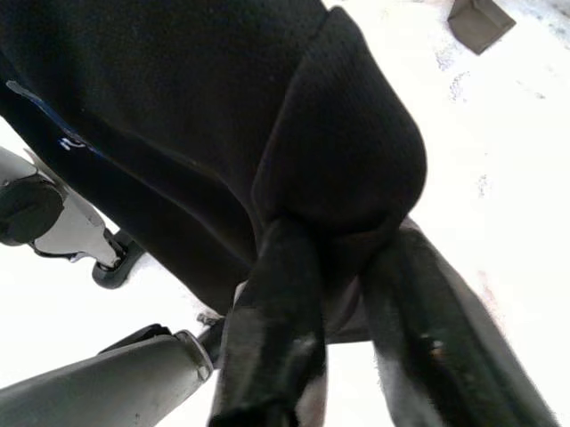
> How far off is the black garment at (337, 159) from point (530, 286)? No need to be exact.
84 cm
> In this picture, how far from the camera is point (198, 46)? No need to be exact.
7 cm
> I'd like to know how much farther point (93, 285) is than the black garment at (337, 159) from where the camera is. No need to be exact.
68 cm
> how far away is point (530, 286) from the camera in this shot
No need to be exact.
73 cm
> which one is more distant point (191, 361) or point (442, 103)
Point (442, 103)
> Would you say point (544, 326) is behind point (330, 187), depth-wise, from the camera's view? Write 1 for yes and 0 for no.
1
